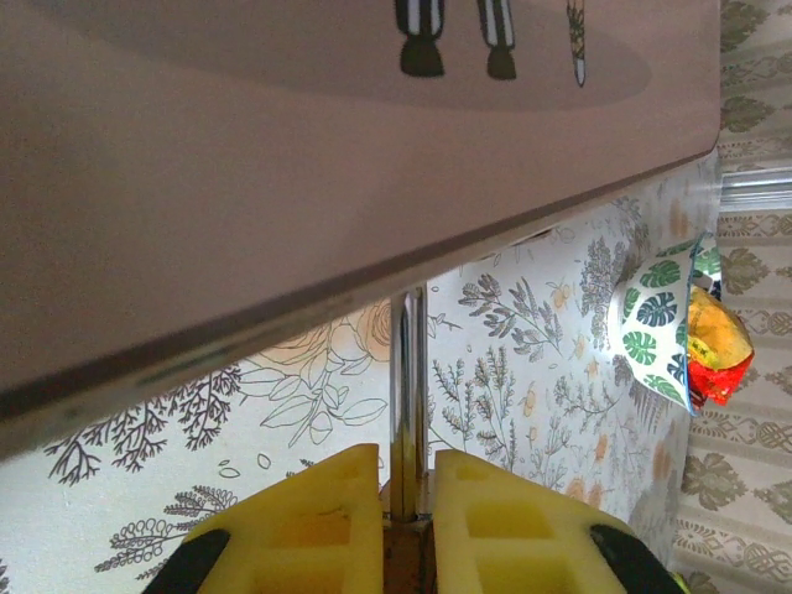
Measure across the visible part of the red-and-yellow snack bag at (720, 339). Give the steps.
Real span ≈ 7.2 cm
Edges: (720, 302), (720, 405)
Span in pixels = 405 - 302 = 103 px
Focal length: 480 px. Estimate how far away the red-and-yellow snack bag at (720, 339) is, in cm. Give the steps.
Depth = focal length · real span / span in pixels = 480 · 7.2 / 103 = 33.6 cm
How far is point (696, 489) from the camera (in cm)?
60.0
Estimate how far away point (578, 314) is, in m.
0.296
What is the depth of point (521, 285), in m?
0.239
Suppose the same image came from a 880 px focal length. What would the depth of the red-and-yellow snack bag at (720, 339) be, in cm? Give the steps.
Depth = focal length · real span / span in pixels = 880 · 7.2 / 103 = 61.5 cm
